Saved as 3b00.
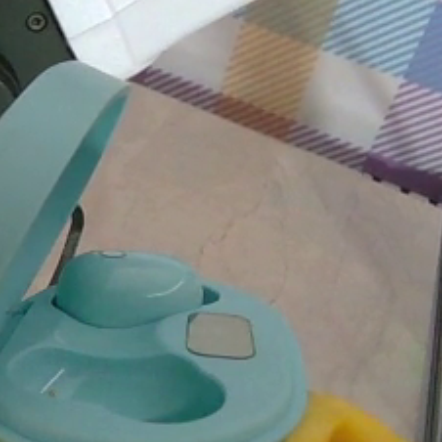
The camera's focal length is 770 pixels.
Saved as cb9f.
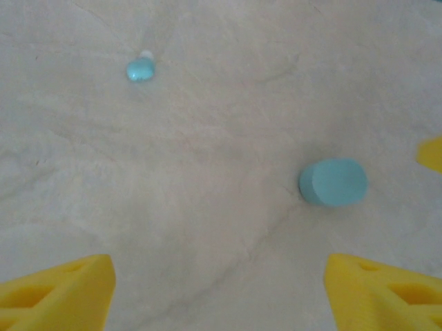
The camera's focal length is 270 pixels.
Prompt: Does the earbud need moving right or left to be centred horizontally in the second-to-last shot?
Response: Right

